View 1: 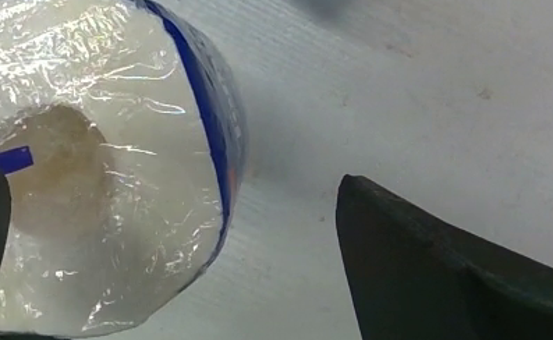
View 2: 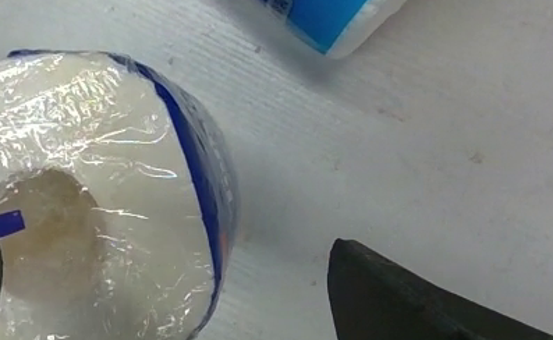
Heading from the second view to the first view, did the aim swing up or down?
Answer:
down
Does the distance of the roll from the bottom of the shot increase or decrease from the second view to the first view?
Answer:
increase
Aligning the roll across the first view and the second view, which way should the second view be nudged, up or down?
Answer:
up
